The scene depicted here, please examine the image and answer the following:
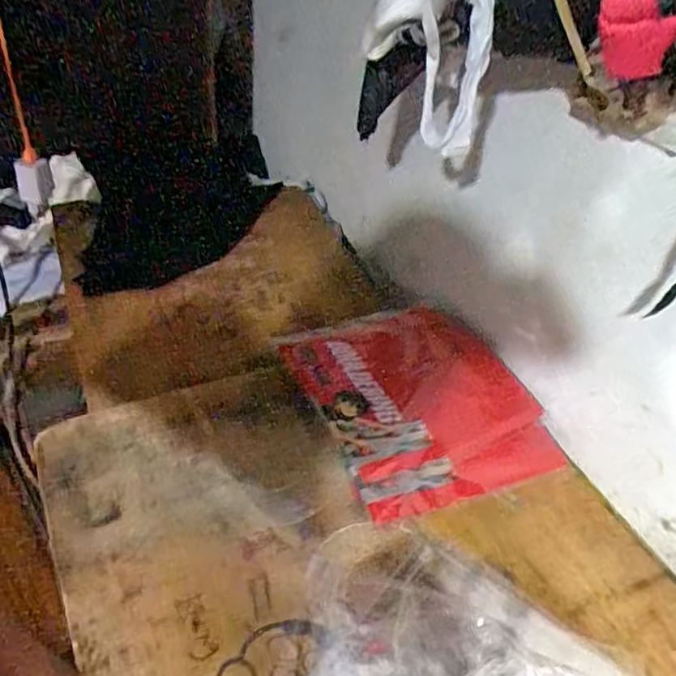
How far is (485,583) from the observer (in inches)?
25.79

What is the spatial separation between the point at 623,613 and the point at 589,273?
37.3cm

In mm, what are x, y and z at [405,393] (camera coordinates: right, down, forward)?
(88, 72, 793)

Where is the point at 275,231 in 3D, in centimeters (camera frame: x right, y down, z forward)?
(-10.8, -18.6, 106.7)

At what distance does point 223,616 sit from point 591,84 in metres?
0.609

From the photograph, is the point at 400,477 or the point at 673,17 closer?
the point at 673,17

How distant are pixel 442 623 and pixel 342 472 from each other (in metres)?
0.189

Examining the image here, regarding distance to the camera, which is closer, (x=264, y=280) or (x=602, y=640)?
(x=602, y=640)

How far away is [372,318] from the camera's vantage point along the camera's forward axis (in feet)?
3.007

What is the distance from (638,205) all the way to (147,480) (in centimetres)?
60.3

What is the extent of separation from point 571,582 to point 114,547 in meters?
0.488

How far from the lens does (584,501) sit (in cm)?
75.2

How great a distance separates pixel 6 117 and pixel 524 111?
2.221 ft

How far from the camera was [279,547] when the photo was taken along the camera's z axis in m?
0.651

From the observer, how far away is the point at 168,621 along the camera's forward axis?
57.8 cm

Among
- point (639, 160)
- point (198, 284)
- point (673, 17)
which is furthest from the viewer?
point (198, 284)

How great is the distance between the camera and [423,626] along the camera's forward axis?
611 millimetres

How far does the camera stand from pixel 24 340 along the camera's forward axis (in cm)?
94.9

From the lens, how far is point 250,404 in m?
0.769

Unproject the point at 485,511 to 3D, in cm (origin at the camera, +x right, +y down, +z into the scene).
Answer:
(17.2, 20.3, 71.8)

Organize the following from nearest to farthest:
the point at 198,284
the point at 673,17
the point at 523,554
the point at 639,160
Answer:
the point at 673,17
the point at 639,160
the point at 523,554
the point at 198,284

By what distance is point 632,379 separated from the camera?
69.4 cm

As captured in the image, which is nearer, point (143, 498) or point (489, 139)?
point (143, 498)
